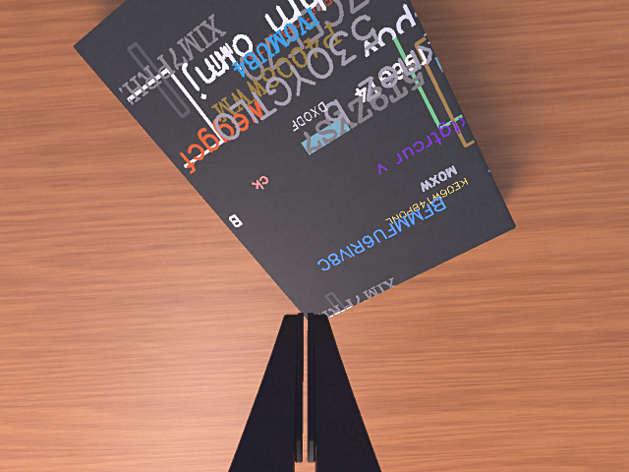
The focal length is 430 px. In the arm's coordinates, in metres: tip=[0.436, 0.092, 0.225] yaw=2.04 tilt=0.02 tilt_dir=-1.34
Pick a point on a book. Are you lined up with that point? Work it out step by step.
Book: pixel (308, 135)
Going straight down, the gripper lands at: (312, 135)
Gap right in the image ≈ -0.003 m
Gap up in the image ≈ -0.001 m
Image right, in the arm's axes = (cos(yaw), sin(yaw)) = (cos(2.04), sin(2.04)) = (-0.452, 0.892)
Image up, in the arm's axes = (-sin(yaw), cos(yaw)) = (-0.892, -0.452)
Move = gap right × image right + gap up × image up = -0.003 × (-0.452, 0.892) + (-0.001) × (-0.892, -0.452) = (0.002, -0.002) m
Goal = tip + move = (0.436, 0.092) + (0.002, -0.002) = (0.438, 0.090) m
Distance to move = √(0.002² + (-0.002)²) = 0.003 m
Lined up (within 0.02 m)? 0.003 < 0.02, so yes
